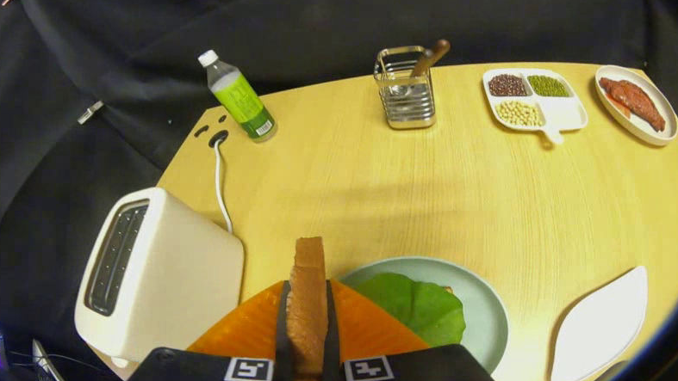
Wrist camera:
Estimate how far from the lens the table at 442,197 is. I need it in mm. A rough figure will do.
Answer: 323 mm.
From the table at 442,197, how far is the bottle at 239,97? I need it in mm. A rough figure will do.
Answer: 364 mm.
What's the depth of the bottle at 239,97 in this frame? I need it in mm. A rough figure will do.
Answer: 431 mm.
